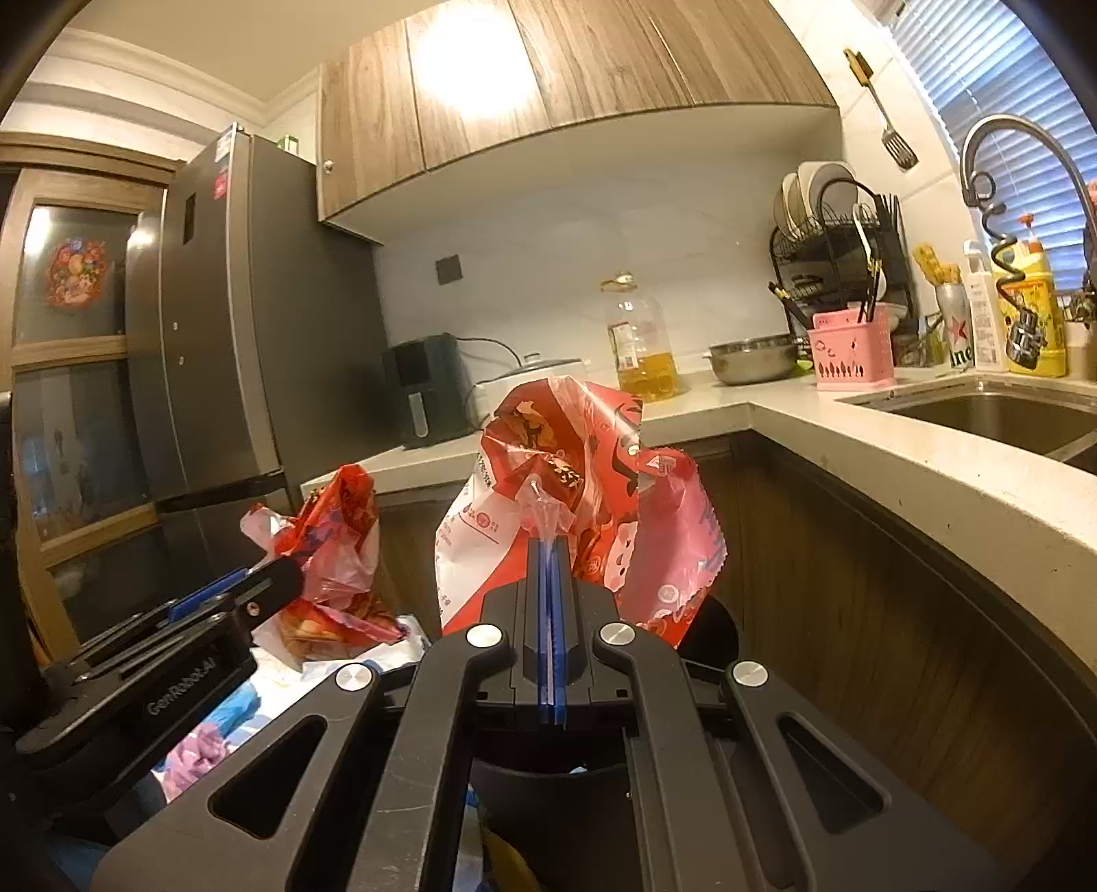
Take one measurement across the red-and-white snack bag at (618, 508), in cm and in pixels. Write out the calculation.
True size ~ 10.5 cm
Edges: (452, 503), (715, 512)
Size in the image = sqrt((715 - 452)**2 + (512 - 503)**2) = 263 px
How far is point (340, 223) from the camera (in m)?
1.05
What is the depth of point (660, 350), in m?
1.04
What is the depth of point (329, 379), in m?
1.05
